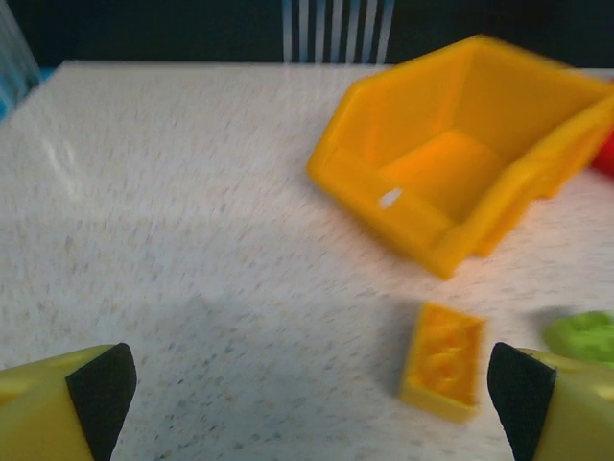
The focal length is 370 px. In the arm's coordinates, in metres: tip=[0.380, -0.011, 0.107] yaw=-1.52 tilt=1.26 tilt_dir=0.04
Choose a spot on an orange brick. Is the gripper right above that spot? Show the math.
Orange brick: at (444, 360)
Where the gripper would land: below the picture
Offset right in the picture ≈ 0.064 m
Offset up in the picture ≈ 0.039 m
Picture right, in the arm's axes = (cos(yaw), sin(yaw)) = (cos(-1.52), sin(-1.52)) = (0.051, -0.999)
Picture up, in the arm's axes = (-sin(yaw), cos(yaw)) = (0.999, 0.051)
Move = offset right × picture right + offset up × picture up = 0.064 × (0.051, -0.999) + 0.039 × (0.999, 0.051) = (0.042, -0.062) m
New position = tip + move = (0.380, -0.011) + (0.042, -0.062) = (0.422, -0.073) m
Distance to move = √(0.042² + (-0.062)²) = 0.075 m
Lined up (within 0.02 m)? 0.075 ≥ 0.02, so no
